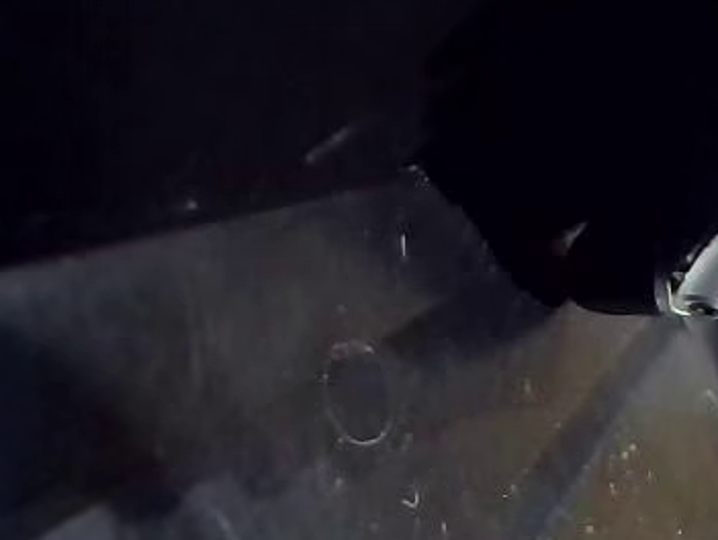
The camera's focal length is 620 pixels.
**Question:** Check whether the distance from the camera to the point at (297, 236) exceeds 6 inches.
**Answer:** No.

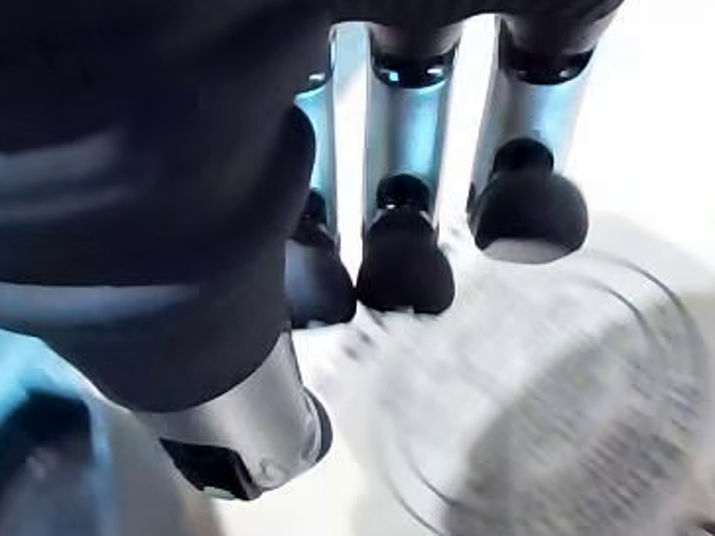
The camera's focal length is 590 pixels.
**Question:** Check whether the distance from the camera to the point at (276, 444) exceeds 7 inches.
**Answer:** No.

